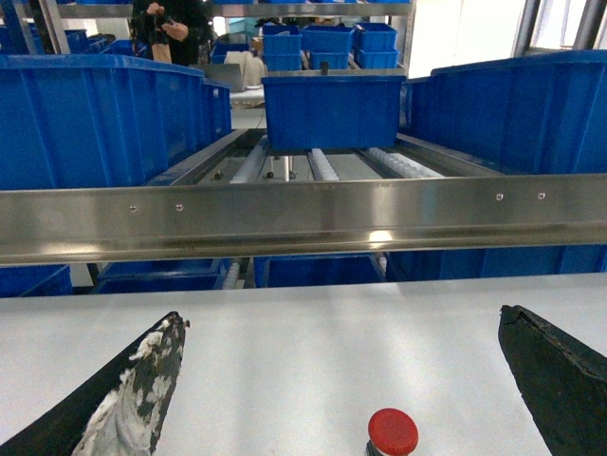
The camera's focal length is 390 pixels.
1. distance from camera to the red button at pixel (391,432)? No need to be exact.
The depth is 29 cm.
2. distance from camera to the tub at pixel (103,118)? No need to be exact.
The depth is 44 cm.
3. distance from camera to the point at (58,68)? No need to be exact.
The depth is 41 cm.
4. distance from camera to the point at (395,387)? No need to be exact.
The depth is 41 cm.
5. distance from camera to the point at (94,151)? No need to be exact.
The depth is 45 cm.
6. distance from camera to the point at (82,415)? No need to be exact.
The depth is 7 cm.
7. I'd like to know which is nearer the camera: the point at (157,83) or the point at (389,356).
The point at (389,356) is closer.
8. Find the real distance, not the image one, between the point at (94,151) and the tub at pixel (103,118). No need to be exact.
About 4 cm, straight-line.
